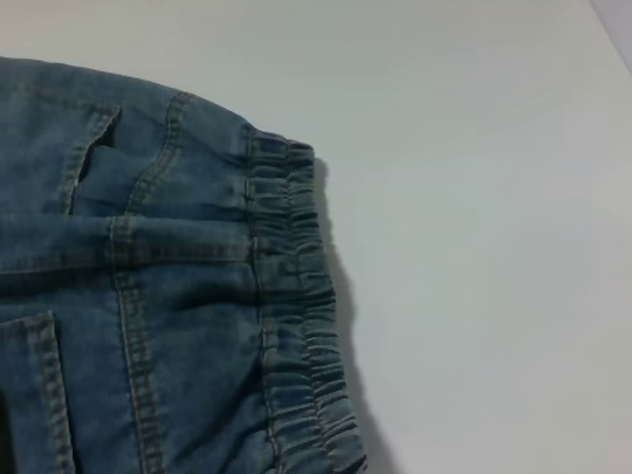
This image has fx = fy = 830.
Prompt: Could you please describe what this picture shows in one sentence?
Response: A blue denim garment with a gathered elastic edge, visible seams and pockets lies on a plain white surface.

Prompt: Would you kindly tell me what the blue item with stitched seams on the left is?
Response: A denim garment, likely shorts or pants.

Prompt: distance from camera to the waistband located at (295, 332)? I need it in millimeters.
Response: 428

Prompt: Which one's further back, point (409, 8) or point (39, 132)?
Response: point (409, 8)

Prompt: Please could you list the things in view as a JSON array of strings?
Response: ["blue denim garment", "white surface"]

Prompt: Depth of point (623, 122) from the viewer? I need it in millimeters.
Response: 577

